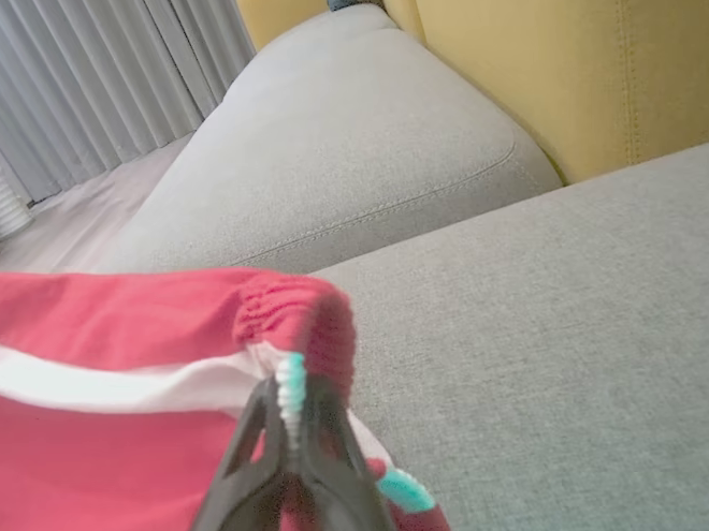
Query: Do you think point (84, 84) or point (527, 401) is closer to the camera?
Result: point (527, 401)
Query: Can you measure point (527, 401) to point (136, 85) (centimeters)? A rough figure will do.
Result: 386 cm
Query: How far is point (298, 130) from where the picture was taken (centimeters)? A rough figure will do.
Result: 76 cm
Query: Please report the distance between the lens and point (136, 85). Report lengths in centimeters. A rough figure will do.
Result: 354 cm
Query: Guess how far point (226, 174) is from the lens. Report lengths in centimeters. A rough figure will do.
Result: 70 cm
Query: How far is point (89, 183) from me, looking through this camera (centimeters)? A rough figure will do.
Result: 356 cm
